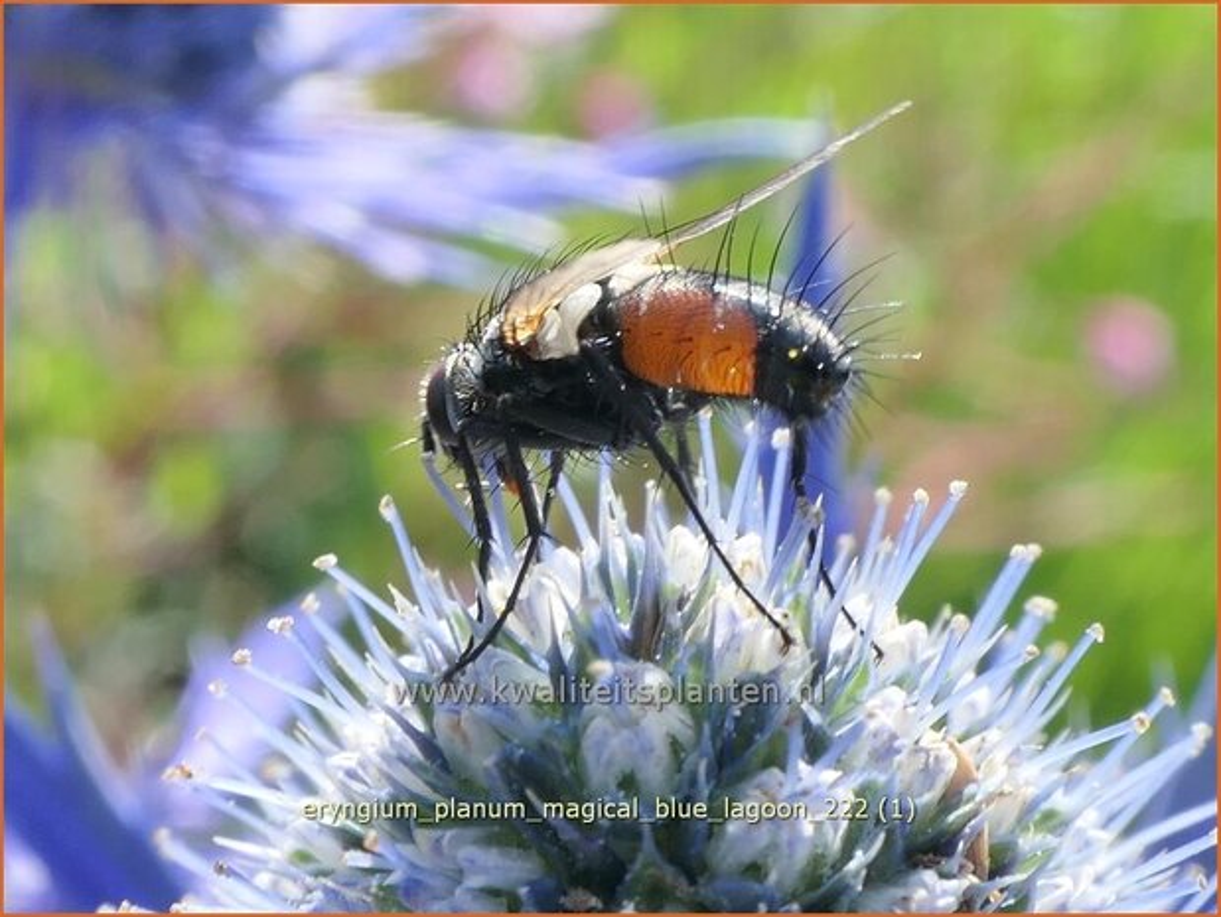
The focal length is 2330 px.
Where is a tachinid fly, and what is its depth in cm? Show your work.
Location: (632, 371)
Edge pixels: (427, 450), (908, 103)
Span in pixels = √((908 - 427)² + (450 - 103)²) = 593 px
Real span ≈ 1.2 cm
Depth = focal length × real span / span in pixels = 2330 × 1.2 / 593 = 4.7 cm
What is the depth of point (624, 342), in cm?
4.7
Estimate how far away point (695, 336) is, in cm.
4.7
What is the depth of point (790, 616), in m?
0.04
